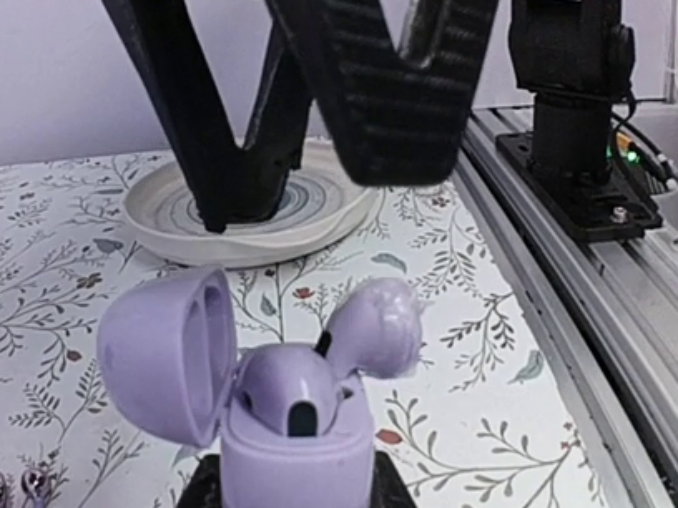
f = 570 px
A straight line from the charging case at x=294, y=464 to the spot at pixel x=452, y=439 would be 17 cm long.
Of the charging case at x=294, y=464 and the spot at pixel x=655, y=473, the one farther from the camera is the spot at pixel x=655, y=473.
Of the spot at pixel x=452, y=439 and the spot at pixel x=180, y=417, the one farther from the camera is the spot at pixel x=452, y=439.
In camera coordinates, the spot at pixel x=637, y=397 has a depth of 24 cm.
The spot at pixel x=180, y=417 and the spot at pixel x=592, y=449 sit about 21 cm from each other.
